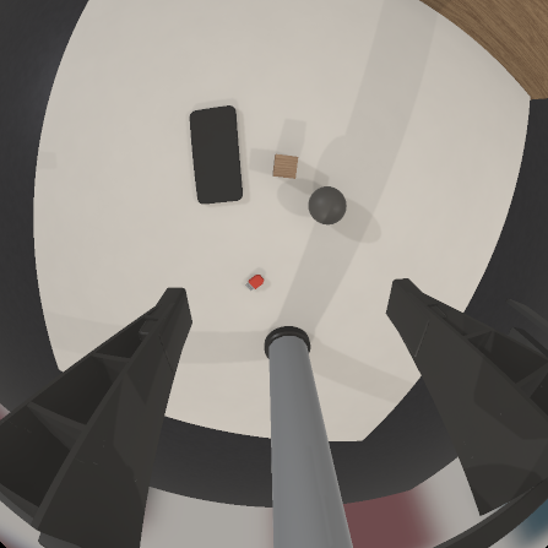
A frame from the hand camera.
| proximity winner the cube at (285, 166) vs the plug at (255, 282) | cube |
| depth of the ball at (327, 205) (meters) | 0.323 |
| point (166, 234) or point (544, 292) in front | point (166, 234) |
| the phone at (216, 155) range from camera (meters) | 0.332 |
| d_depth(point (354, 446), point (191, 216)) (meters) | 1.577 |
